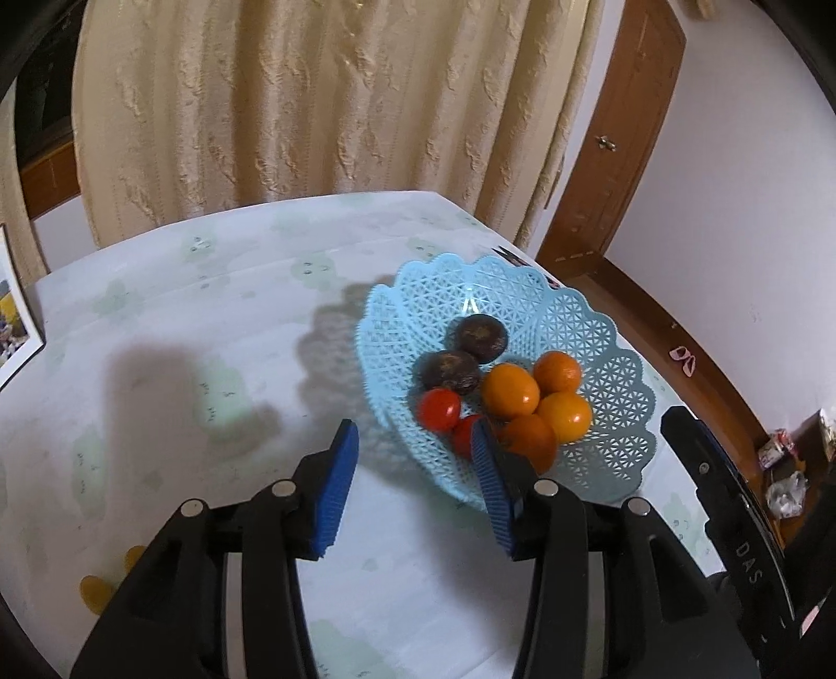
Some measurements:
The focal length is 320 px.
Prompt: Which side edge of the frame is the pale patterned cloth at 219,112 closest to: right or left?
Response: Left

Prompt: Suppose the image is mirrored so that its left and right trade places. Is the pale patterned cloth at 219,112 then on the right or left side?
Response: Right

